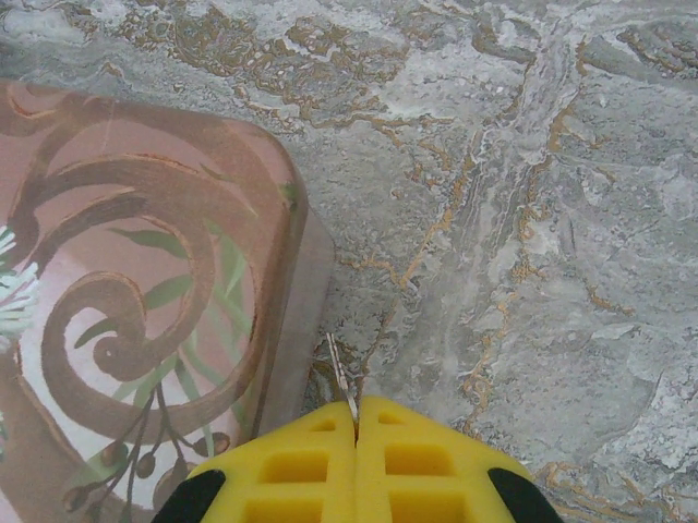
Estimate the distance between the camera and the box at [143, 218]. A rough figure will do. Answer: around 3 inches
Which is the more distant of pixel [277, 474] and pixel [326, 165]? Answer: pixel [326, 165]
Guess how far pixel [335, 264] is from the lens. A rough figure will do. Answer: around 6 inches
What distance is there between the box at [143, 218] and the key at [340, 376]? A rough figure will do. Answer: around 4 inches
